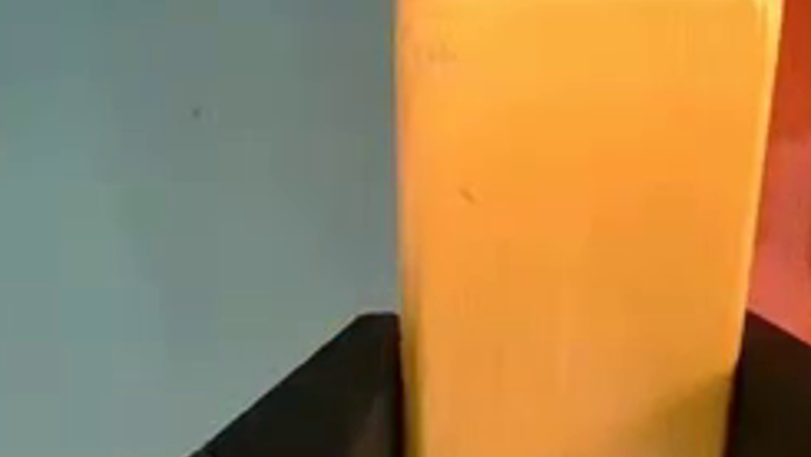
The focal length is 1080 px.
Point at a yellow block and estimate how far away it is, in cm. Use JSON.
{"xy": [584, 61], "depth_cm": 8.1}
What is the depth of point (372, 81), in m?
0.204
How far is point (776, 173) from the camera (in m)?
0.187
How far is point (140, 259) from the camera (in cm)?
22.6
